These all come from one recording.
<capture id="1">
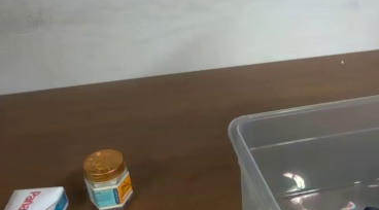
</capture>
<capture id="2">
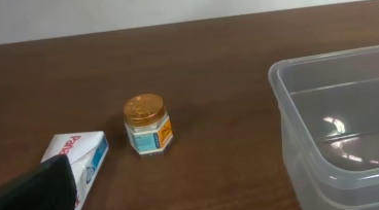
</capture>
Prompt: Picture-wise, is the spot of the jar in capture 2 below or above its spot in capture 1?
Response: above

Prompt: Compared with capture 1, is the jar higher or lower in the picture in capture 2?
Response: higher

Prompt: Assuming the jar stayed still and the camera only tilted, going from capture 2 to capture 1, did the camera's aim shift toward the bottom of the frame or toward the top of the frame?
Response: toward the top of the frame

